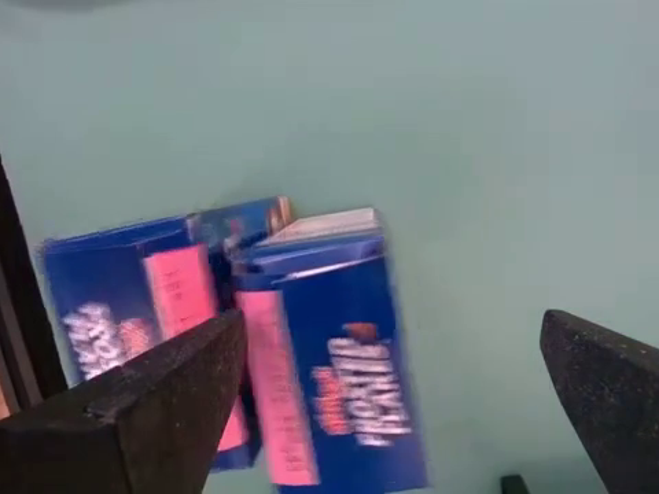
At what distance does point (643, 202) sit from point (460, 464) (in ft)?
0.620

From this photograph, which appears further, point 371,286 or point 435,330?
point 435,330

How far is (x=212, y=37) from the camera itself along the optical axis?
0.248 metres

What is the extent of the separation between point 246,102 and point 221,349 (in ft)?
0.626

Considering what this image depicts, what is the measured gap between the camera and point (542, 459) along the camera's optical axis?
0.866 feet

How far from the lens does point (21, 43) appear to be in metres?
0.257

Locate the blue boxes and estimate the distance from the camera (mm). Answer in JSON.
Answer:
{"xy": [338, 357], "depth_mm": 116}

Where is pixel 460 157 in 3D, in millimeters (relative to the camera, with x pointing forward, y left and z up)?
(244, -73, 50)

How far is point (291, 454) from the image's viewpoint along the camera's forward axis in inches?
4.78

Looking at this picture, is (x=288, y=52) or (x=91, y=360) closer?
(x=91, y=360)

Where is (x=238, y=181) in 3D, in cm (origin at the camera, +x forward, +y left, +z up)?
(25.7, 5.2, 3.7)

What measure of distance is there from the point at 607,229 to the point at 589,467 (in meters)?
0.147

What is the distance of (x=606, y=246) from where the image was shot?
24.4 cm

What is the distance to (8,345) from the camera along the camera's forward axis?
27.1 centimetres

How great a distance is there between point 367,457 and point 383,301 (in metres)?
0.045

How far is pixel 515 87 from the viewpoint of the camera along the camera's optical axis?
0.236 m

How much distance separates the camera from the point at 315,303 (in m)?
0.113
